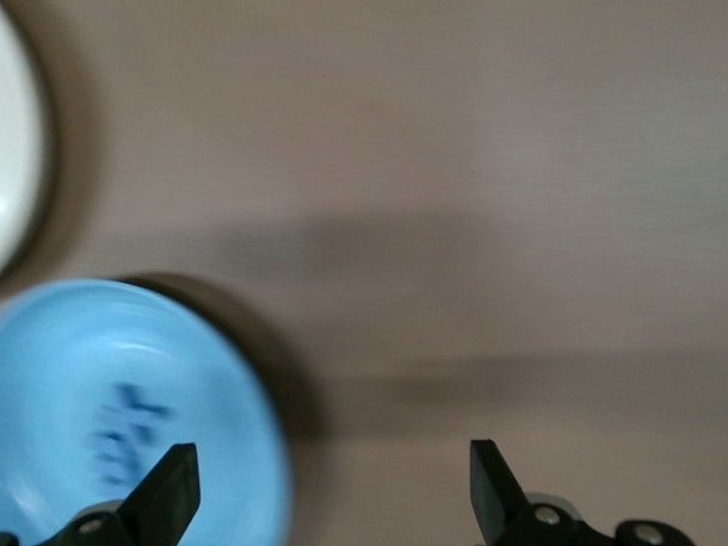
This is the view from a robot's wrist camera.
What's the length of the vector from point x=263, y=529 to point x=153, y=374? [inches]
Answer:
About 4.0 in apart.
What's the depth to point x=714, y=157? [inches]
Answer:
7.3 in or so.
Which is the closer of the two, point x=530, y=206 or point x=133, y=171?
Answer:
Going with point x=530, y=206.
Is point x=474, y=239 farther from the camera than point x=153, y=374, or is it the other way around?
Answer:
That would be point x=153, y=374.
